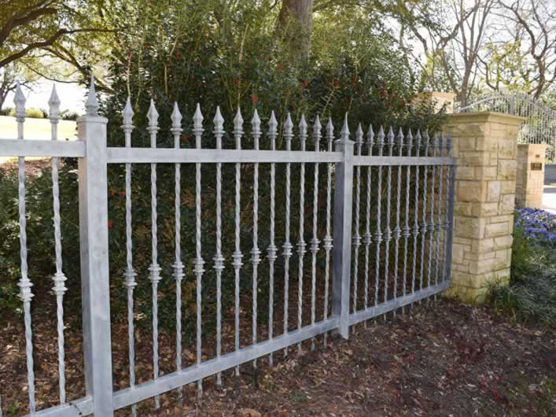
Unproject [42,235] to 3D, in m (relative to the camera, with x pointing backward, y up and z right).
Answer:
(-3.67, -0.20, -1.74)

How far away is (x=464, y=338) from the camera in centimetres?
414

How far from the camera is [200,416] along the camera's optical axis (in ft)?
8.87

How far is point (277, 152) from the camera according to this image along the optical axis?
3.04 m

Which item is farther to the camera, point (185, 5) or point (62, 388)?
point (185, 5)

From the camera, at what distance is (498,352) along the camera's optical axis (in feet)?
13.2

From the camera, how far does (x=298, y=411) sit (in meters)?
2.87

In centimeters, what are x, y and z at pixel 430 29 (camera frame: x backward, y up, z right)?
(-1030, 369, 315)

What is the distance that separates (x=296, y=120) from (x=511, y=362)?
2511 millimetres

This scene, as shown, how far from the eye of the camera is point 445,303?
488 centimetres

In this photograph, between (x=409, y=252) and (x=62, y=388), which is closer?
(x=62, y=388)

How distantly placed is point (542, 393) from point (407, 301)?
122 centimetres

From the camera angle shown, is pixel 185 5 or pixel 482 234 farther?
pixel 482 234

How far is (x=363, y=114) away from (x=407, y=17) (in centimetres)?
595

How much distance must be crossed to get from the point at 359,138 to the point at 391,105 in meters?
1.00

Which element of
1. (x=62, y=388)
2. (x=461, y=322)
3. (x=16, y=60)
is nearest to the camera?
(x=62, y=388)

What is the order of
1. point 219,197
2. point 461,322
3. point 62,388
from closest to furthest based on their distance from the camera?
point 62,388 < point 219,197 < point 461,322

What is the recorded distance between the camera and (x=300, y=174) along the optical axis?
355 centimetres

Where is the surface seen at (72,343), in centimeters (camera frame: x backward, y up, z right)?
(-345, -93, -142)

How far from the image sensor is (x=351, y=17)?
8902 mm

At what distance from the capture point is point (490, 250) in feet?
16.2

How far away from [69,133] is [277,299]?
8.62 metres

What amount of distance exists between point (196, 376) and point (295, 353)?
95 centimetres
